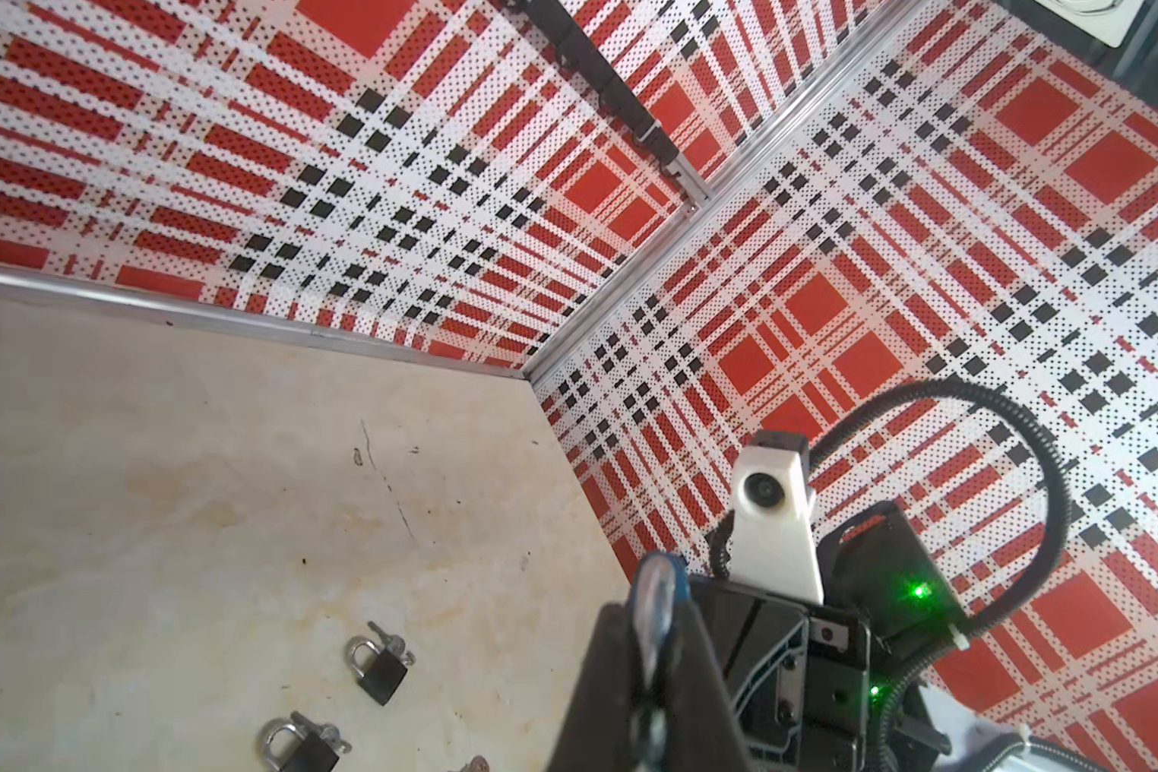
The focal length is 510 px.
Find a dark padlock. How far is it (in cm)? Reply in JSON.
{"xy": [380, 677], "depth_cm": 43.1}
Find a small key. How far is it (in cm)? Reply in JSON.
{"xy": [476, 769], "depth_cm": 45.2}
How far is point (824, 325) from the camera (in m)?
0.788
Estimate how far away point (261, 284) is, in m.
0.596
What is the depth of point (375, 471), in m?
0.567
